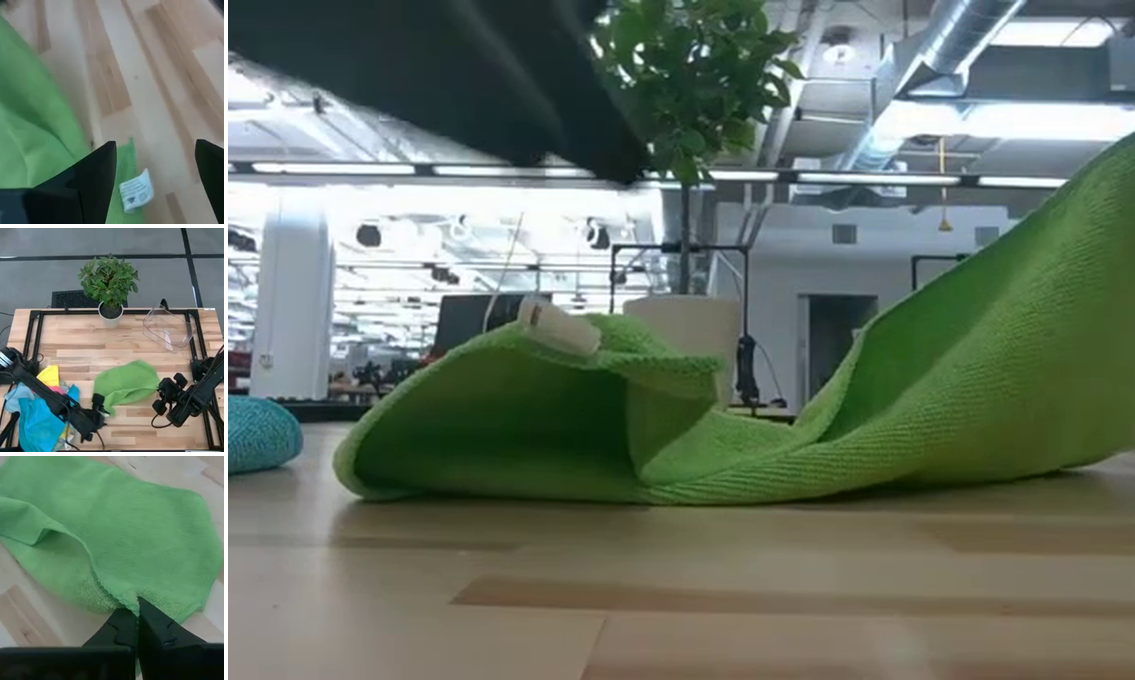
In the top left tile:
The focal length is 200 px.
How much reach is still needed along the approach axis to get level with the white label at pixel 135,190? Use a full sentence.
In the gripper's forward direction, the gap from the tips to the white label at pixel 135,190 measures 1.5 cm.
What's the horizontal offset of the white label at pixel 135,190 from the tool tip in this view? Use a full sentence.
Laterally, the white label at pixel 135,190 lies away from the gripper tips by 1.0 cm left.
